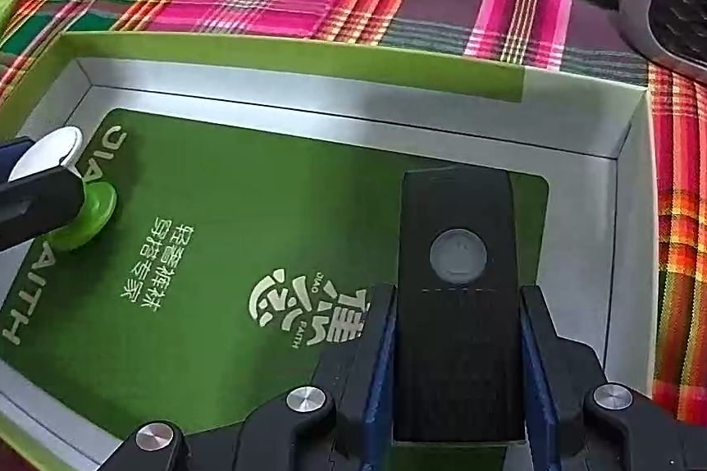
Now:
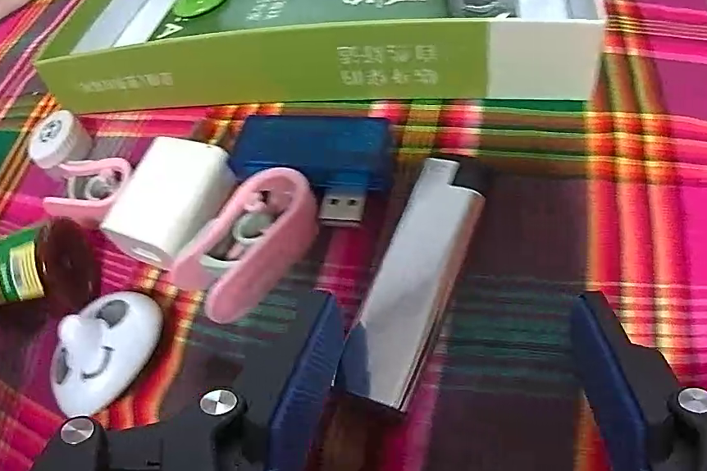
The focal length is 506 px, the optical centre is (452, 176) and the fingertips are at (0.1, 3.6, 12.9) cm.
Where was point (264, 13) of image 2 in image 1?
[145, 289]
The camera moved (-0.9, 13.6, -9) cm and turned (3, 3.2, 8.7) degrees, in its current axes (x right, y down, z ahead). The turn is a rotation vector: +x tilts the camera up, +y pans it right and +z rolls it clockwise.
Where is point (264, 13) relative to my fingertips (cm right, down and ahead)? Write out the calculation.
Match in image 1: (145, 289)
Lens distortion: too large to triangulate
Estimated depth ≈ 22.1 cm
Right of the camera ≈ -9.0 cm
Down from the camera ≈ -7.8 cm
From the fingertips = (right, down, depth) − fingertips = (-9.0, -7.8, 22.1) − (0.1, 3.6, 12.9) = (-9.1, -11.4, 9.2) cm
Would the fingertips close on that exact spot? no
